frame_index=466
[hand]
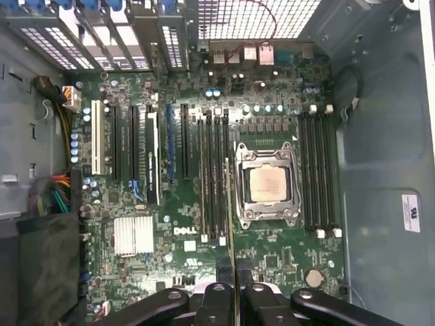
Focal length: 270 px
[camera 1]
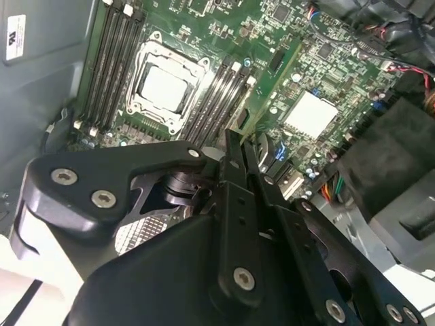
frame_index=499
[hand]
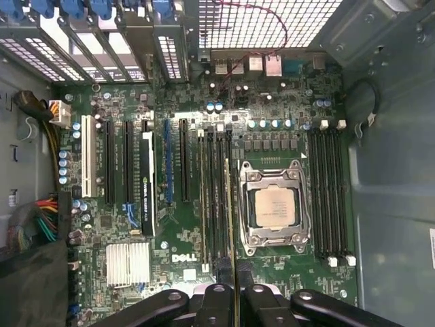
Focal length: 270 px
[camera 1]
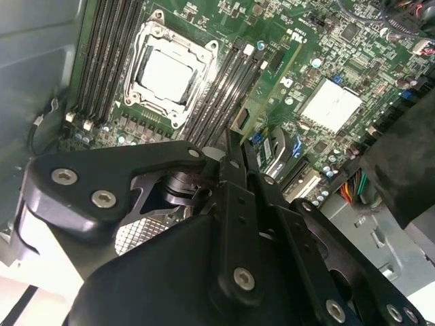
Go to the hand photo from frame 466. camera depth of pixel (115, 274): 310 millimetres
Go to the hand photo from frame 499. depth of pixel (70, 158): 286 millimetres
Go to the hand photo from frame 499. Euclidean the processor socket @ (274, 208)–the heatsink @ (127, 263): 165 millimetres
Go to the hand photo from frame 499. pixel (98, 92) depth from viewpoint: 297 millimetres
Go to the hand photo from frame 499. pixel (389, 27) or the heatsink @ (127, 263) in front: pixel (389, 27)
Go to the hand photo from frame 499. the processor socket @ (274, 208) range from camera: 292 millimetres
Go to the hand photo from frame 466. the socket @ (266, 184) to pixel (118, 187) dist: 176 millimetres
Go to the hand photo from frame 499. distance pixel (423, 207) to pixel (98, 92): 327 millimetres
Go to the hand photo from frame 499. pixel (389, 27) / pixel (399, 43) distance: 27 millimetres
